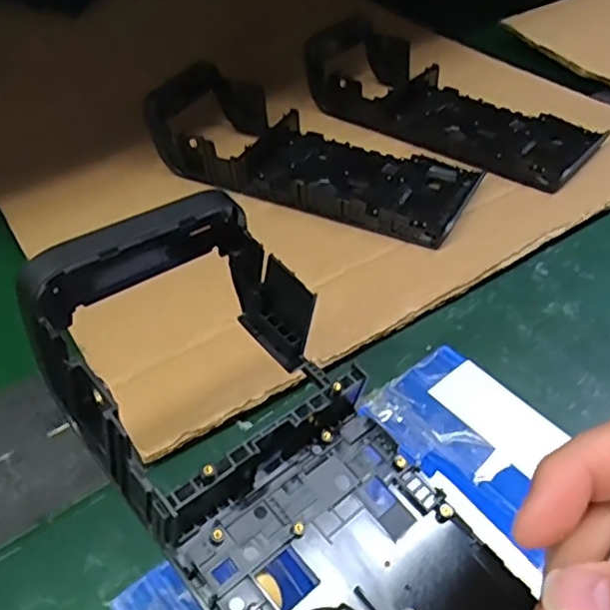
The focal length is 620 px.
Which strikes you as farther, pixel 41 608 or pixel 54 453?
pixel 54 453

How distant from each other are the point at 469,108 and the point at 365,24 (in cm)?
11.7

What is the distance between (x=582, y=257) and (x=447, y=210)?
84mm

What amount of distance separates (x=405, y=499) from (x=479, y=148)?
0.298 meters

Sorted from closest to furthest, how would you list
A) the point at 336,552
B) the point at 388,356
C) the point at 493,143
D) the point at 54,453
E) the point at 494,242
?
the point at 336,552 → the point at 54,453 → the point at 388,356 → the point at 494,242 → the point at 493,143

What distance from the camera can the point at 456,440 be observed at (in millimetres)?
273

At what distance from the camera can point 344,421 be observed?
0.204 metres

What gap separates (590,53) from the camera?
754 mm

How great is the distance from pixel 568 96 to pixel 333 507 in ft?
1.446

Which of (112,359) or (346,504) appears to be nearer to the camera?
(346,504)

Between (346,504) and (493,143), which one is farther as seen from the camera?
(493,143)

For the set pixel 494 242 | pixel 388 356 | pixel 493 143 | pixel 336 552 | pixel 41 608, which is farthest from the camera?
pixel 493 143

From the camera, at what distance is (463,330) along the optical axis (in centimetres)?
32.9

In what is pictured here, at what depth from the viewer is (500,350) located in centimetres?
32.0

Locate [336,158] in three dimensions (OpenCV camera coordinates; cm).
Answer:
(2.2, -10.2, 43.0)

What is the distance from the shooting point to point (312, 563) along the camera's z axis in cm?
17.2

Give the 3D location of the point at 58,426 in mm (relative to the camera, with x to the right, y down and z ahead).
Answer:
(-115, 57, 288)

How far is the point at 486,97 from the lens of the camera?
0.582 meters

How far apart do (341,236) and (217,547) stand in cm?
23.9

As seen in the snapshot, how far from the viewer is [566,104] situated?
0.506 meters

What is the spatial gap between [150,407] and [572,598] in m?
0.195

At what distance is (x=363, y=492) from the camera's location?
188 mm

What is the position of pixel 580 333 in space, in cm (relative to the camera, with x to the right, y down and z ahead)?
(14.6, 1.5, 32.9)
